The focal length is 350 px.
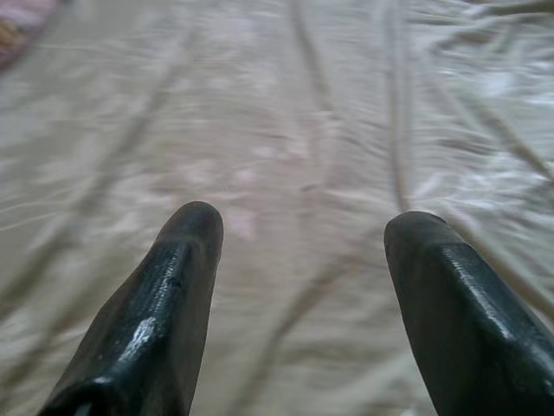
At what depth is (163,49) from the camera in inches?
18.87

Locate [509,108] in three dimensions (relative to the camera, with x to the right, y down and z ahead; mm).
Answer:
(310, -136, 470)

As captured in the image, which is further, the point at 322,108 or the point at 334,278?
the point at 322,108

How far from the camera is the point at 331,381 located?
302 millimetres

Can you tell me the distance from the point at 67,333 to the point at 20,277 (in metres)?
0.073

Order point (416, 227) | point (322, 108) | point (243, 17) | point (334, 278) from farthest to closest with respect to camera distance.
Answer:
point (243, 17), point (322, 108), point (334, 278), point (416, 227)

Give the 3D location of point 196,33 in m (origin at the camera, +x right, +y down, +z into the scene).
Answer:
(-0.120, -0.252, 0.499)

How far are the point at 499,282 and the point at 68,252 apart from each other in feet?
1.212

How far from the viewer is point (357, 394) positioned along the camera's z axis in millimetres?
297

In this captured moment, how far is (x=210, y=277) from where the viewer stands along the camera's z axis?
9.3cm

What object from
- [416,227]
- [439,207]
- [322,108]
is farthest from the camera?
[322,108]

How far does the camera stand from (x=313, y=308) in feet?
1.077

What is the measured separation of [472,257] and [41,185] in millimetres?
423

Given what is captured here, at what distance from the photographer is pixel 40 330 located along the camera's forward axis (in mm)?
306

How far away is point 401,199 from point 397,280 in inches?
12.15

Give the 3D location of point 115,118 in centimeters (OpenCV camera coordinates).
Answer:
(-19.9, -10.9, 42.0)

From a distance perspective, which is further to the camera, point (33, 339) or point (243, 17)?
point (243, 17)

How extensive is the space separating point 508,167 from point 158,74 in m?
0.453

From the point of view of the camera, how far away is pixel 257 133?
1.386 feet

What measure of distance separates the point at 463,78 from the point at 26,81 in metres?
0.584

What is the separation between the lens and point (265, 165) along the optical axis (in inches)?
15.82

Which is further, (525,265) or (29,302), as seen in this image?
(525,265)

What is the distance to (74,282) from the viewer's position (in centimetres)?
32.7
